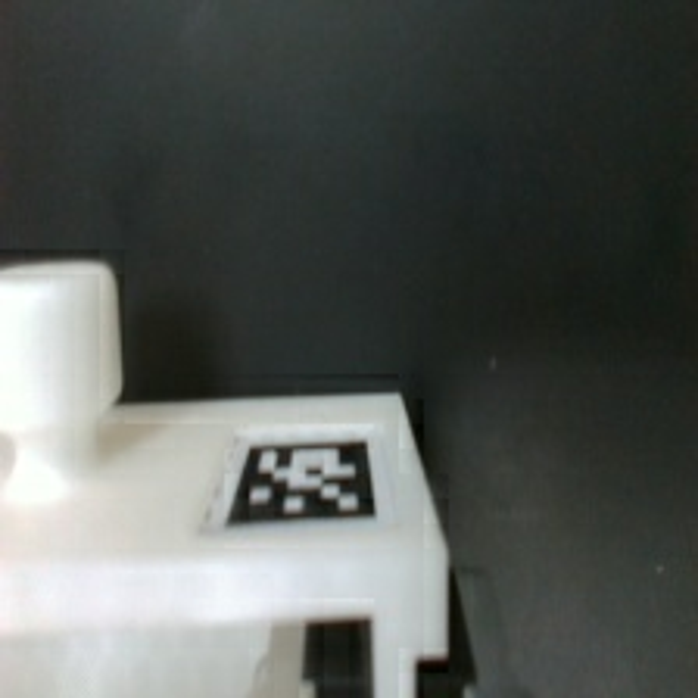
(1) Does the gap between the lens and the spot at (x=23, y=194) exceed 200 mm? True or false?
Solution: false
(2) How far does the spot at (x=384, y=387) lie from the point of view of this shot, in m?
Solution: about 0.099 m
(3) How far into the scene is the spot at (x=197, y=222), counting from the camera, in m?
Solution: about 0.097 m
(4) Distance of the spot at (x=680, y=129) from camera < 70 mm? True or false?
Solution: false
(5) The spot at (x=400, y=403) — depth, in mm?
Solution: about 96 mm
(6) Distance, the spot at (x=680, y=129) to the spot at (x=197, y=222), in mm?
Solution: about 91 mm
